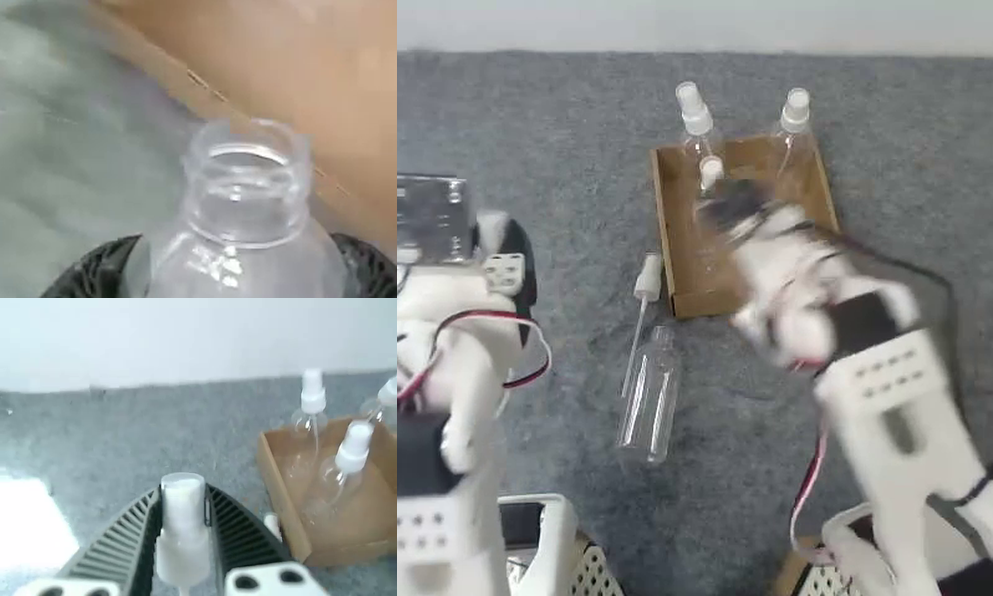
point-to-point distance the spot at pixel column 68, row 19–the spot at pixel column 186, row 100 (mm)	54
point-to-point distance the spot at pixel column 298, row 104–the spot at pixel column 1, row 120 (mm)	118
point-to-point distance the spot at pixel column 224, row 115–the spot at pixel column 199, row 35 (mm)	38
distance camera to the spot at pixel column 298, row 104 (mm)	257
